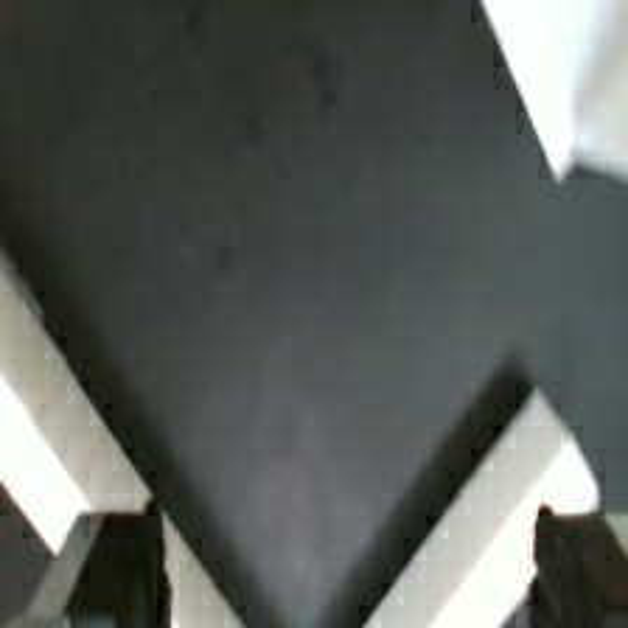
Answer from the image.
**What depth would a depth sensor at the camera report for the spot at <225, 312>? Measure in cm. Just the number.**
19.6

**How far off is the spot at <264, 88> from whoever took this picture? Measure in cm. Just the number.**
18.0

**Estimate the distance between the camera and the spot at <12, 130>. Measure in cm. Just the number.**
17.9

**What's the as-the-crow-flies distance from the spot at <138, 152> to the spot at <155, 172>? Measure in cm. Just the number.**
0.8

**Distance of the spot at <449, 564> from the lens? Measure in cm. Just the number.**
20.2

**Depth to the spot at <155, 172>, please. Measure in cm. Just the number.**
18.4

